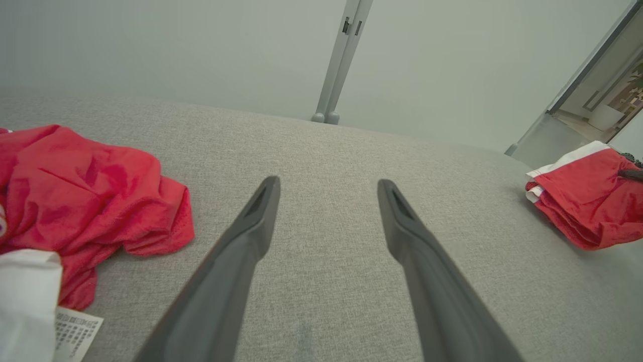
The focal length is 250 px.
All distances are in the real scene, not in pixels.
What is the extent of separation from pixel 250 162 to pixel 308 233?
10.4 cm

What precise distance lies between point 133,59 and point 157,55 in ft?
0.165

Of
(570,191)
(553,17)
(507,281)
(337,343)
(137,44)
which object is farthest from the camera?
(553,17)

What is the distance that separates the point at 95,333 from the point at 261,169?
0.173 meters

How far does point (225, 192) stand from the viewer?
0.732 feet

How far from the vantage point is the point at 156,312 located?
0.143m

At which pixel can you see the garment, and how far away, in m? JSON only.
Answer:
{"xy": [582, 201], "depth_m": 0.326}

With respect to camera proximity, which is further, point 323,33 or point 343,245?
point 323,33

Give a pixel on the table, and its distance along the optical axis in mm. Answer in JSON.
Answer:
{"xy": [327, 183], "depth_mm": 272}

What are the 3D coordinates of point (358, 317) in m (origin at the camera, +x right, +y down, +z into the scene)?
(0.028, 0.103, 0.174)

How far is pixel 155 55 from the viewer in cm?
51.3

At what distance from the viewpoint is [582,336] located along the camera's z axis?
0.219 meters

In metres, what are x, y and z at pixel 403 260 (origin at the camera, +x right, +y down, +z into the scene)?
(0.026, 0.027, 0.076)

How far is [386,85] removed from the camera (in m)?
0.703

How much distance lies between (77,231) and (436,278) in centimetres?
17.9

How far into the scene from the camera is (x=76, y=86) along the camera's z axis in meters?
0.512

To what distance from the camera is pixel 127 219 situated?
14.5 centimetres

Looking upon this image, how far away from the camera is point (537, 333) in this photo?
206mm

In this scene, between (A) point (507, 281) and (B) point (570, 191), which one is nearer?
(A) point (507, 281)
